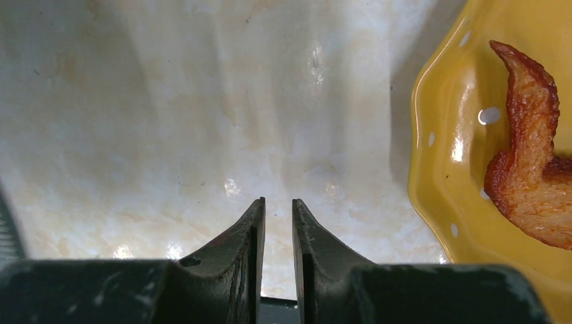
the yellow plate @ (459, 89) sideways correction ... Right: 3 inches
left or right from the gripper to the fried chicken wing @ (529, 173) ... Right
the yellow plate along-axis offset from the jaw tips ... 1 inch
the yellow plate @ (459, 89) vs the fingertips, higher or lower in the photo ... Higher
